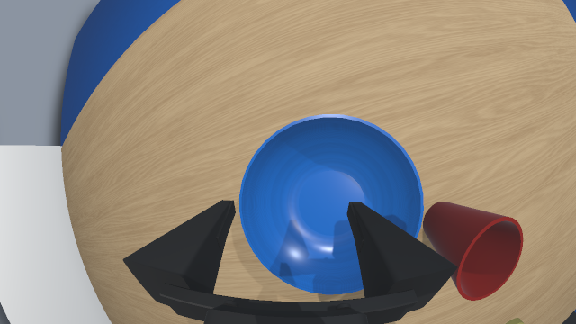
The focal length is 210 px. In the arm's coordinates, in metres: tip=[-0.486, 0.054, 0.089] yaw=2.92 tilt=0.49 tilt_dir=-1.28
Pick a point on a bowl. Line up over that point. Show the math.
Bowl: pixel (317, 195)
Spot straight below the gripper: (319, 183)
Offset right in the image ≈ -0.001 m
Offset up in the image ≈ -0.014 m
Image right, in the arm's axes = (cos(yaw), sin(yaw)) = (cos(2.92), sin(2.92)) = (-0.976, 0.220)
Image up, in the arm's axes = (-sin(yaw), cos(yaw)) = (-0.220, -0.976)
Move = offset right × image right + offset up × image up = -0.001 × (-0.976, 0.220) + (-0.014) × (-0.220, -0.976) = (0.004, 0.013) m
New position = tip + move = (-0.486, 0.054) + (0.004, 0.013) = (-0.482, 0.067) m
Length of the move = √(0.004² + 0.013²) = 0.014 m
Lined up before the move (within 0.02 m)? 0.014 < 0.02, so yes
